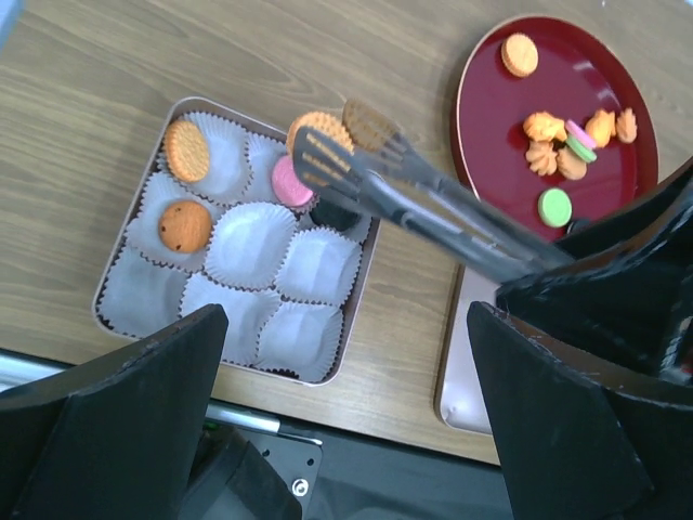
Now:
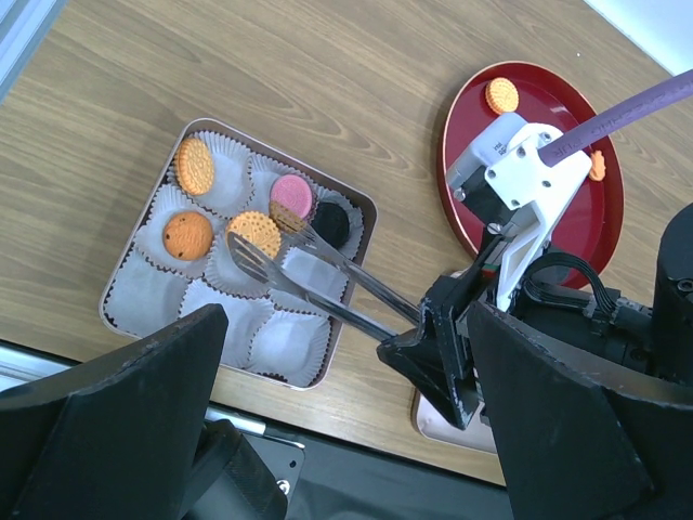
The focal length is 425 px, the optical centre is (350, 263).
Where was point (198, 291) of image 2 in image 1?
[199, 286]
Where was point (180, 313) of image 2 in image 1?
[180, 310]
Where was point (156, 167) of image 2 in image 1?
[146, 154]
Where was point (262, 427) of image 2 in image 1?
[276, 424]
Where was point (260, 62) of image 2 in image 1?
[252, 33]
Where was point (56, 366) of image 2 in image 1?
[54, 371]
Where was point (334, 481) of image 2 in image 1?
[355, 477]
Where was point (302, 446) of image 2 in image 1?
[320, 443]
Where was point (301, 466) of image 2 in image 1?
[319, 463]
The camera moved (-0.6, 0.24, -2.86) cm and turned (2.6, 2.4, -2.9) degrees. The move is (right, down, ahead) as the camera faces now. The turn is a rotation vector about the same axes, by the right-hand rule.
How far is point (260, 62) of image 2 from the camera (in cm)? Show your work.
Same point in image 1: (252, 33)
Lens distortion: small
Without the rotation = (252, 33) rotated by (-2.6, -2.4, 2.9) degrees = (247, 50)
Shift in x = 247 - 260 = -13 px
Pixels from centre = 247 - 350 = -103 px
Depth = (focal length · move right - pixels from centre · move ahead) / shift = (425 · (-0.6) - (-103) · (-2.86)) / (-13) = (-255 - 294.58) / (-13) = -549.58 / (-13) = 42.3 cm
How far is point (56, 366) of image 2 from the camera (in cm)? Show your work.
Same point in image 1: (54, 371)
Lens distortion: small
Without the rotation = (54, 371) rotated by (-2.6, -2.4, 2.9) degrees = (17, 379)
Shift in x = 17 - 56 = -39 px
Pixels from centre = 17 - 350 = -333 px
Depth = (focal length · move right - pixels from centre · move ahead) / shift = (425 · (-0.6) - (-333) · (-2.86)) / (-39) = (-255 - 952.38) / (-39) = -1207.38 / (-39) = 31.0 cm
